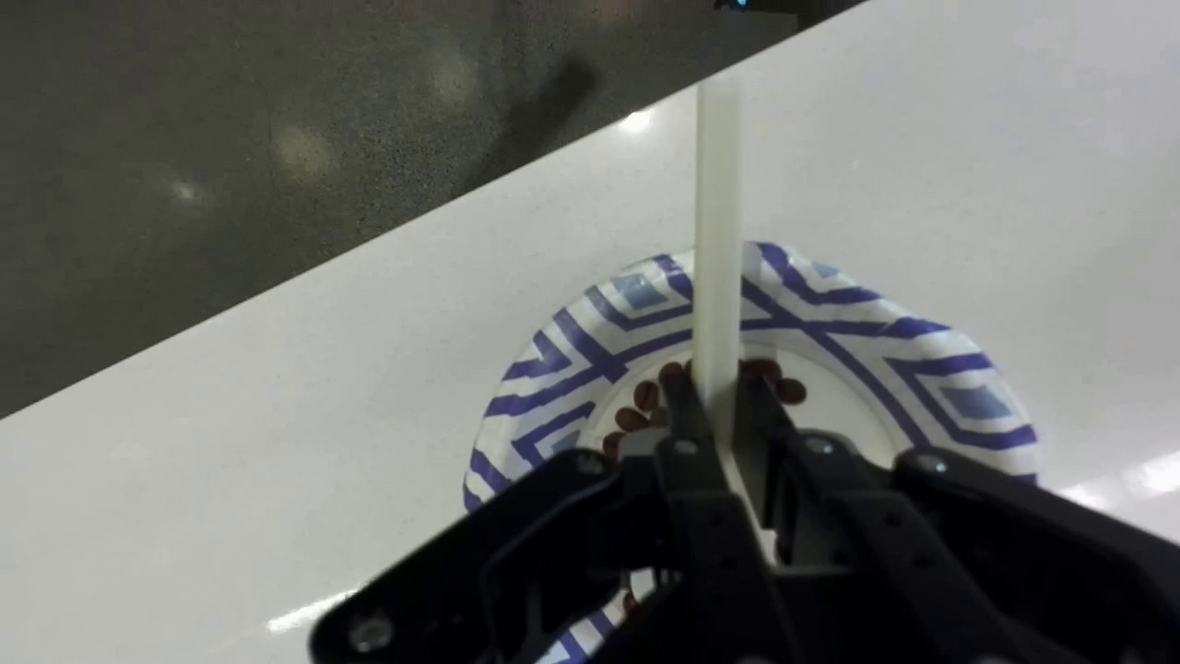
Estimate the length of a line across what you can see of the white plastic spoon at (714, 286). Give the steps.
Physical size ≈ 1.0 cm
Edge pixels: (693, 286), (739, 286)
Apparent size = 739 - 693 = 46 px
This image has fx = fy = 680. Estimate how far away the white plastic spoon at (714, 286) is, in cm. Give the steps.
Distance from the camera = focal length × physical size / apparent size = 680 × 1.0 / 46 = 14.8 cm
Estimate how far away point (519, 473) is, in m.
0.190
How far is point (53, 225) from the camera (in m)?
1.320
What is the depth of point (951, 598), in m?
0.080
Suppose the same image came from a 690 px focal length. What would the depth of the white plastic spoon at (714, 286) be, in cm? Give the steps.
Distance from the camera = focal length × physical size / apparent size = 690 × 1.0 / 46 = 15.0 cm
